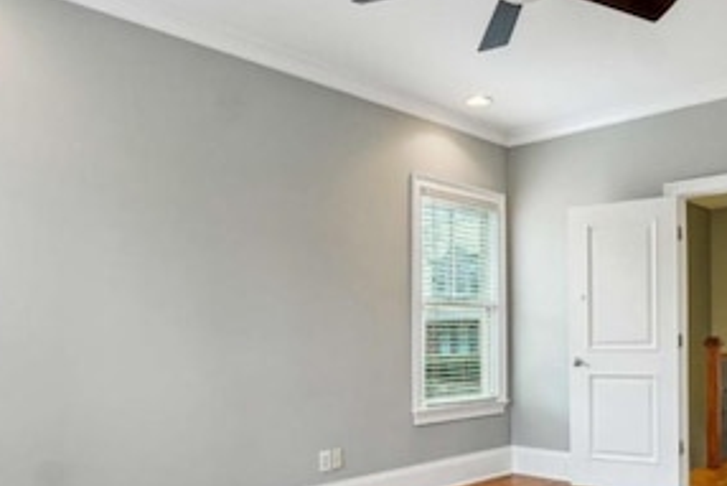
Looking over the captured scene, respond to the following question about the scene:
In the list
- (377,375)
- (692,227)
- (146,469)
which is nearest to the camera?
(146,469)

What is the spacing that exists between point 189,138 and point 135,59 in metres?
0.44

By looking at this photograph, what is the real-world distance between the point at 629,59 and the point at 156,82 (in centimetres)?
273

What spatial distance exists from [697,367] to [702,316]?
3.41 ft

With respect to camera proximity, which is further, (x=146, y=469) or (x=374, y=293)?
(x=374, y=293)

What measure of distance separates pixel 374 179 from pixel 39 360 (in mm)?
2427

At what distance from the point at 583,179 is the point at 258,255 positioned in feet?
8.95

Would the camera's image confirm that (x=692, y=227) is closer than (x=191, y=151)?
No

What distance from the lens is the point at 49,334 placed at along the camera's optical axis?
3284 mm

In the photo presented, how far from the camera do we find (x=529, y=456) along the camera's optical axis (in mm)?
5405

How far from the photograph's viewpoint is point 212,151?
13.1 ft

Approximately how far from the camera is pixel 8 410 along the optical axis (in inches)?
122

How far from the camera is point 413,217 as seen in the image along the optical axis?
16.5 feet

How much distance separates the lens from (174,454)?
3.59 metres

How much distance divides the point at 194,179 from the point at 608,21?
7.68ft

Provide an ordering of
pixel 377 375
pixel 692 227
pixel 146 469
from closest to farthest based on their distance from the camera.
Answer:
pixel 146 469, pixel 377 375, pixel 692 227

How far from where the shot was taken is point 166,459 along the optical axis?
355cm

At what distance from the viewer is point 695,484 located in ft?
16.2

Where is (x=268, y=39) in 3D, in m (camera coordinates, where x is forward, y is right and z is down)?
(4.23, -0.52, -1.10)

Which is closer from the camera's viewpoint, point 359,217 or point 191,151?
point 191,151

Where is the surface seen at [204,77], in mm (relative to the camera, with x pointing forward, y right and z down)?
(4044, -842, -846)

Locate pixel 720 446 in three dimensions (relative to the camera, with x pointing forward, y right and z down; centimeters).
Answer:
(577, 316, 180)

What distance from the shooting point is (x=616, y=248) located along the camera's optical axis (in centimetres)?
503
